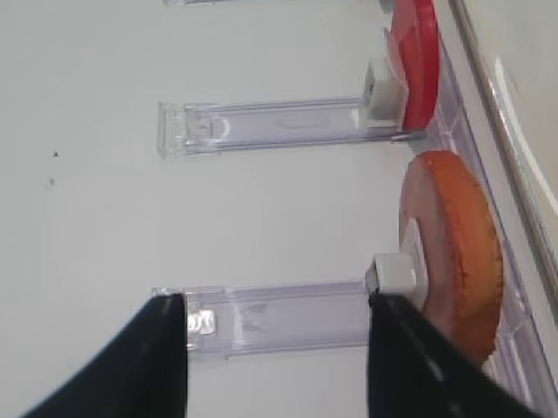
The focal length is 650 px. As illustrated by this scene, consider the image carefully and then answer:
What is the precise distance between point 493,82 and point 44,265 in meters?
0.283

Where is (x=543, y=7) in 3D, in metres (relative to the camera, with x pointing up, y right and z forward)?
(0.142, 0.186, 0.456)

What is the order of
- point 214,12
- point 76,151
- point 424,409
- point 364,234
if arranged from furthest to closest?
point 214,12, point 76,151, point 364,234, point 424,409

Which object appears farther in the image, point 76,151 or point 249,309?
point 76,151

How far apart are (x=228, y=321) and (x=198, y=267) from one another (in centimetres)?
3.5

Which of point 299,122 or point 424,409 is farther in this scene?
point 299,122

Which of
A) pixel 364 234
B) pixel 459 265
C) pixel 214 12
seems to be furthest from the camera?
pixel 214 12

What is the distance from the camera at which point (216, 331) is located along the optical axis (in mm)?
330

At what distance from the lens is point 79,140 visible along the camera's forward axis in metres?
0.395

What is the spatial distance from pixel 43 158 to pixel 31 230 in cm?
5.0

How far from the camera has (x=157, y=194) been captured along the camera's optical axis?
0.374 metres

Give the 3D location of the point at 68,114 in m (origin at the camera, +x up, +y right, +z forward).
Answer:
(0.059, -0.131, 0.407)

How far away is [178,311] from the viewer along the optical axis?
109mm

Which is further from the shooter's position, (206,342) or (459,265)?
(206,342)

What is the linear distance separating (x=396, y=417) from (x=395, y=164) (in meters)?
0.295

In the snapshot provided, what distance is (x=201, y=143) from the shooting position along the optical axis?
15.50 inches

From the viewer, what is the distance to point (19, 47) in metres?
0.439

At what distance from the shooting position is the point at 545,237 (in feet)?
1.146

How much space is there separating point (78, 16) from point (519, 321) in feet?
1.135

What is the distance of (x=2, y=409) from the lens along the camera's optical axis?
312 millimetres

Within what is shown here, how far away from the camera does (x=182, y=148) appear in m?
0.391

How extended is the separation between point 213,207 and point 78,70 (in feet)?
0.472

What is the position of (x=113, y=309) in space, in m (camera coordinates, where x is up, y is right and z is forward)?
(-0.051, -0.084, 0.338)
